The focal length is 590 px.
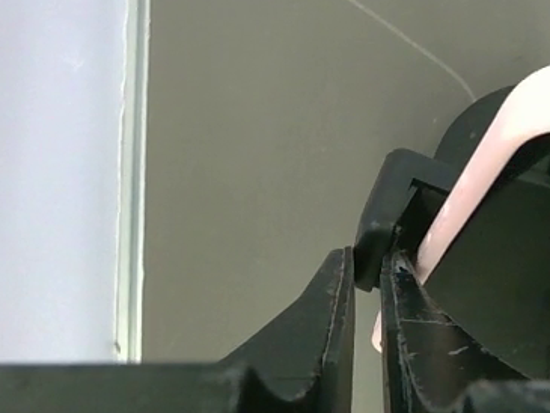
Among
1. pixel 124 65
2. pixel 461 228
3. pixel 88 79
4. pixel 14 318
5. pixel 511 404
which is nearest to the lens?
pixel 511 404

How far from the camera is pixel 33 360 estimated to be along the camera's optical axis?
405 mm

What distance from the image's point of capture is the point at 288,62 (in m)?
0.399

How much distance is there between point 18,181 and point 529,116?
15.32 inches

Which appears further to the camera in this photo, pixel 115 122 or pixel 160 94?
pixel 115 122

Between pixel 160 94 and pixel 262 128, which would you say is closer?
pixel 262 128

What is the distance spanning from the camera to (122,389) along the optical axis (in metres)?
0.036

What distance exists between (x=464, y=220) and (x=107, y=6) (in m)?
0.466

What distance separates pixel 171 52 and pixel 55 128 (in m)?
0.098

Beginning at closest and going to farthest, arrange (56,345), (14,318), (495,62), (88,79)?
(495,62) < (14,318) < (56,345) < (88,79)

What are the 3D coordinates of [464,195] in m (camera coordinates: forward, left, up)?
(0.099, -0.033, 0.002)

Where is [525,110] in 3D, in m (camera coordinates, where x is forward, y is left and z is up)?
(0.076, -0.034, 0.013)

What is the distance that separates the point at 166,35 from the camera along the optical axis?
44.5 cm

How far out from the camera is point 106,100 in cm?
49.1

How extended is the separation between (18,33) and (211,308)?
226 mm

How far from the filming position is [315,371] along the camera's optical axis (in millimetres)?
76

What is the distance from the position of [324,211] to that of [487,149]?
284mm

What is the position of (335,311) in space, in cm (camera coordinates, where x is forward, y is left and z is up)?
(10.2, -1.1, -1.8)

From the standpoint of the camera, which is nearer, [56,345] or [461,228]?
[461,228]

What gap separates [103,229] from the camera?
47.4cm

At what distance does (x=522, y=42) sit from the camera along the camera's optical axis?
1.095ft

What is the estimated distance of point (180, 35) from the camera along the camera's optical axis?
0.440 m

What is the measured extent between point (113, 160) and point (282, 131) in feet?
0.547
